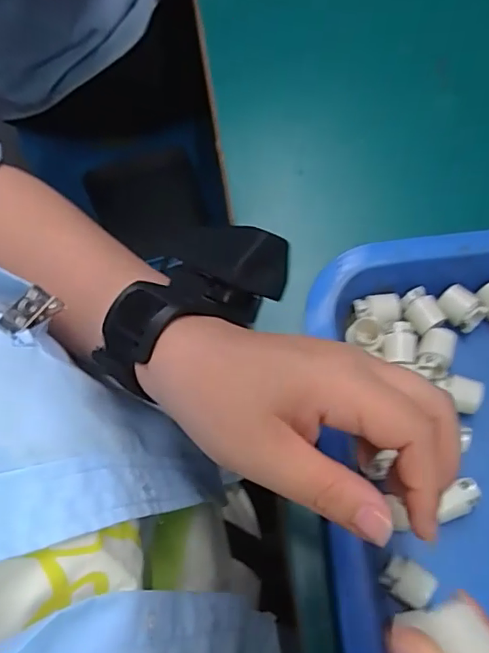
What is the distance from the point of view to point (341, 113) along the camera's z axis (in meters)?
0.63

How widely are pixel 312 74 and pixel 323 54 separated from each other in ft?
0.09

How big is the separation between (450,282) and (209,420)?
200 millimetres

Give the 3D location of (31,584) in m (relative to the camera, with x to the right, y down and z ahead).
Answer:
(-0.074, 0.094, 0.182)

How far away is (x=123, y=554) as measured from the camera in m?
0.21

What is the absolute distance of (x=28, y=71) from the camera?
639 mm

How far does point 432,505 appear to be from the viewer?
180 millimetres

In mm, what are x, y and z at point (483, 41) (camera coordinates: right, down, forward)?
(236, -265, 536)

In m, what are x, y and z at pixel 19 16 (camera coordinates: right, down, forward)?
(-0.222, -0.302, 0.604)

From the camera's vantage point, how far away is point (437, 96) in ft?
1.94

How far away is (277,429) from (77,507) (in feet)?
0.27

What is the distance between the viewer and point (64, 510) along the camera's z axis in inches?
7.64

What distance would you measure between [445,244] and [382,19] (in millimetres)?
315

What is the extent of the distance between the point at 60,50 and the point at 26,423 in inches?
22.25

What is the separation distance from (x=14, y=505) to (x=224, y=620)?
17.7cm

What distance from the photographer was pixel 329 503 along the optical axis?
0.610 feet

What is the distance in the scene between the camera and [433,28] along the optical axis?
20.98 inches

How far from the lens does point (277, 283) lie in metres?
0.25
